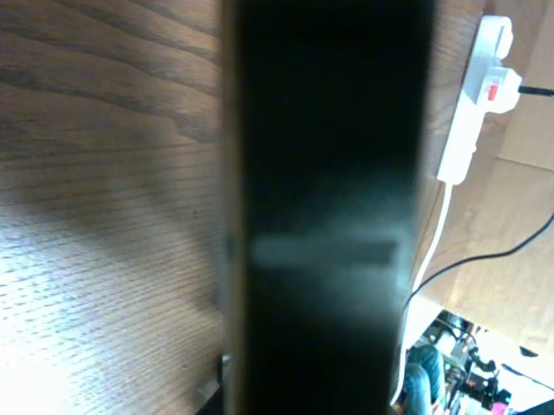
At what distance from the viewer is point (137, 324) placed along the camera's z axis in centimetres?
18.7

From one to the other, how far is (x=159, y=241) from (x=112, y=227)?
0.026 metres

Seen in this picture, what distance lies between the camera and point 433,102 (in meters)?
0.403

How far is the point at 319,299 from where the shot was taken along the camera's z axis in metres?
0.055

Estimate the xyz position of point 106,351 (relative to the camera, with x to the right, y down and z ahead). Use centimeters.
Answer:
(-7.9, 6.7, 17.8)

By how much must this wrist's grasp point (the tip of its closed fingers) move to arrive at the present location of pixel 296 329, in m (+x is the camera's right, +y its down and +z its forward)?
(-0.002, -0.016, -0.039)

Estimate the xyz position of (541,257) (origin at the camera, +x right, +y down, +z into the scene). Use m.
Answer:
(0.601, 0.114, 0.808)

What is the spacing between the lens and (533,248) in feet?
2.678

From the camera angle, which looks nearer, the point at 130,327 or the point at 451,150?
the point at 130,327

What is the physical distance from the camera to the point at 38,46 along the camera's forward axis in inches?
4.77

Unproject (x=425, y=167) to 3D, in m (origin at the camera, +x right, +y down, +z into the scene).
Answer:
(0.184, -0.049, 0.454)

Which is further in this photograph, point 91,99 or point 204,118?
point 204,118

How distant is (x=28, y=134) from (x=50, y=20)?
0.037 m

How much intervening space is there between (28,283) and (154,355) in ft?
0.273

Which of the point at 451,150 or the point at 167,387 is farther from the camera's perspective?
the point at 451,150

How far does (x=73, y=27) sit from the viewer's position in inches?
4.98

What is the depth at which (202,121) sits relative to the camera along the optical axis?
0.178 meters

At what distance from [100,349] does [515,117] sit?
92.2 cm

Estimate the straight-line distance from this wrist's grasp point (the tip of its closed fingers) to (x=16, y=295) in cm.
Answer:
10.9

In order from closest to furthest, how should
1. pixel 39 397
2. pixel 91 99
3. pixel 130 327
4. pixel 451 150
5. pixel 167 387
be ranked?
pixel 91 99 → pixel 39 397 → pixel 130 327 → pixel 167 387 → pixel 451 150

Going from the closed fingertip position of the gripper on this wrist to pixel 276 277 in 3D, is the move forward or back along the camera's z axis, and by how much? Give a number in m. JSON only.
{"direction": "back", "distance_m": 0.041}

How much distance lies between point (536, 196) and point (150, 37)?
908mm

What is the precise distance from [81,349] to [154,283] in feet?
0.133

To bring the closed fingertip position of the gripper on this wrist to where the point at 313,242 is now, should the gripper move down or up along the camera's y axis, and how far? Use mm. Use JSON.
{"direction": "up", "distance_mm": 29}

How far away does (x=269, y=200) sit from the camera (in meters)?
0.052

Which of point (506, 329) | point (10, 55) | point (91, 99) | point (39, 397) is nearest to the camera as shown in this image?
point (10, 55)

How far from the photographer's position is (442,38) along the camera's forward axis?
1.204ft
